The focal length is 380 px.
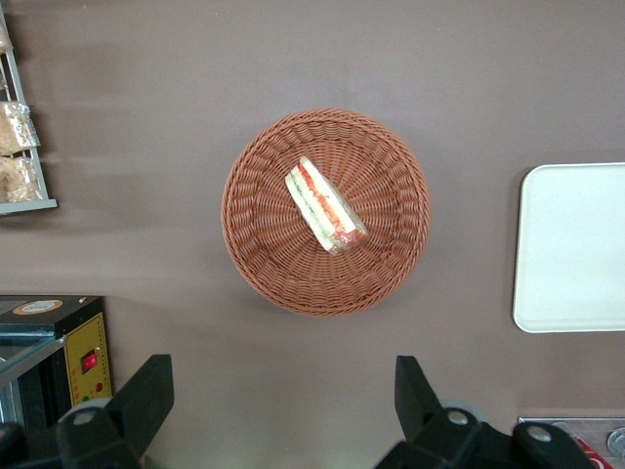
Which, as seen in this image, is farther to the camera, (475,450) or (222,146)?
(222,146)

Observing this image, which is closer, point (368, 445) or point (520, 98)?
point (520, 98)

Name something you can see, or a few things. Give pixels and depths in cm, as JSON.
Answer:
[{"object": "basket", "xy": [258, 254], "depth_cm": 57.8}, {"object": "sandwich", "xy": [324, 206], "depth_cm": 48.1}]

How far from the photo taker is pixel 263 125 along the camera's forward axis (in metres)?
0.56

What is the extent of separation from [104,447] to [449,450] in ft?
0.27

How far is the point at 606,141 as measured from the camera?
55.6 cm

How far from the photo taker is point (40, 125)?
573 millimetres

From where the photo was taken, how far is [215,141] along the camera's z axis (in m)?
0.57

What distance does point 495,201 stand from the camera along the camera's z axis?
0.58 meters

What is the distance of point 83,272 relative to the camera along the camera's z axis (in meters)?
0.61

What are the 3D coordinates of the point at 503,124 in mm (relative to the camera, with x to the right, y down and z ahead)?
(277, -170, 555)

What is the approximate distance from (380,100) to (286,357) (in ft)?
1.42

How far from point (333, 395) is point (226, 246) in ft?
1.02

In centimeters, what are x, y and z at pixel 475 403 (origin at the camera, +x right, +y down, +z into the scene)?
(27.1, 27.7, 63.9)

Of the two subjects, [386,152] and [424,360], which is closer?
[386,152]

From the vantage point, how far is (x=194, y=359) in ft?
2.09

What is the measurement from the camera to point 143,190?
1.926 feet

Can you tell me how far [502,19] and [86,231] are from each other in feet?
2.30
